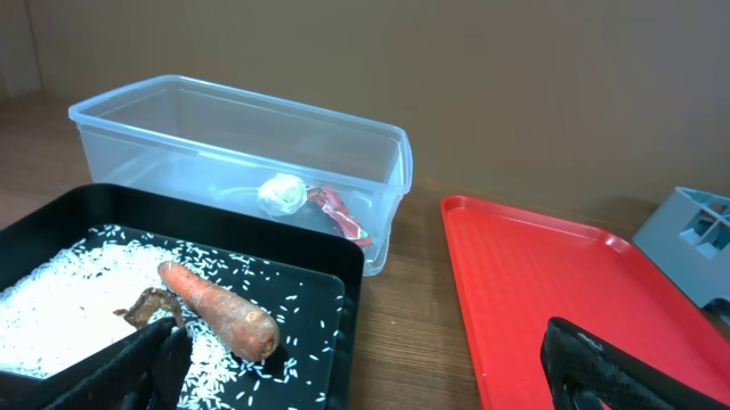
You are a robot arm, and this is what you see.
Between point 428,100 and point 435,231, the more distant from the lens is point 428,100.
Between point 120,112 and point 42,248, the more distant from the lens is point 120,112.
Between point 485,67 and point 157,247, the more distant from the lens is point 485,67.
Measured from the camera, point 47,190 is 38 centimeters away.
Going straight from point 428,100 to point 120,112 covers 40 centimeters.
